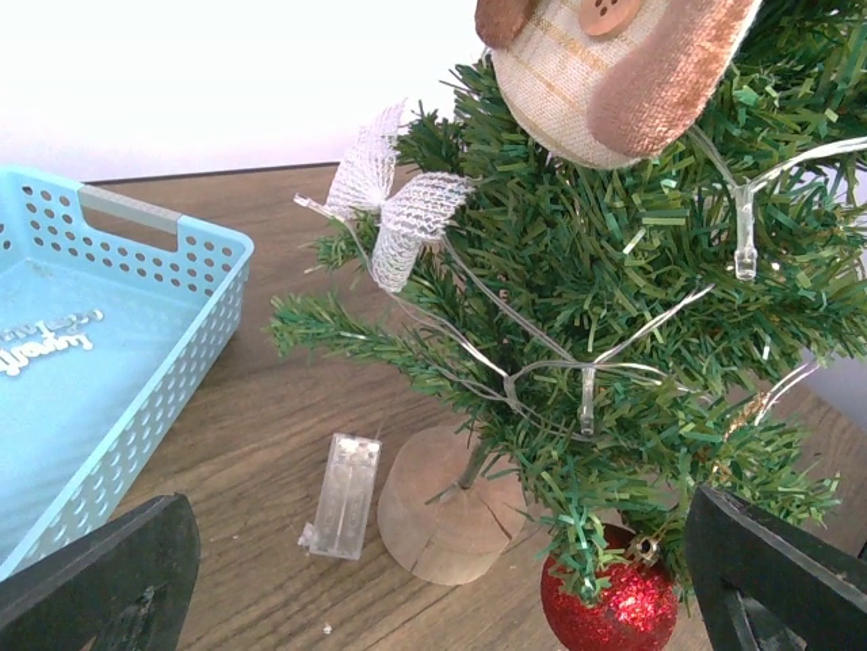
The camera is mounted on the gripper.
Q: State whether the gripper appears to the left or right of the red glitter ball in the photo.
A: Left.
Q: Down or up in the picture: which way must the red glitter ball go to end up at the tree?
A: Up.
Q: is the robot hand on the right or left of the tree in this shot?
A: Left.
Q: Is 70 millimetres forward too far, in the sense that the gripper's fingertips would go past the red glitter ball? Yes or no?
A: Yes.
